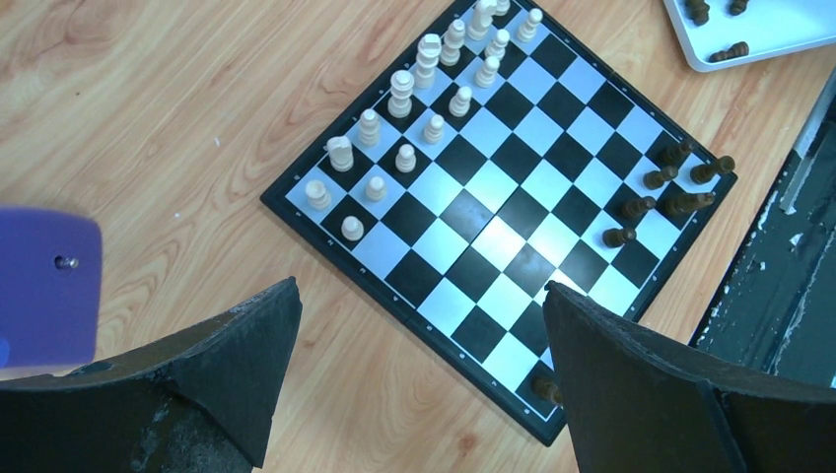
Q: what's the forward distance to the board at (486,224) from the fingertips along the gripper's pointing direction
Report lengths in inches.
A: 5.4
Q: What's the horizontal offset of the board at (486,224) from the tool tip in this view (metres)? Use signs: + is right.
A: 0.048
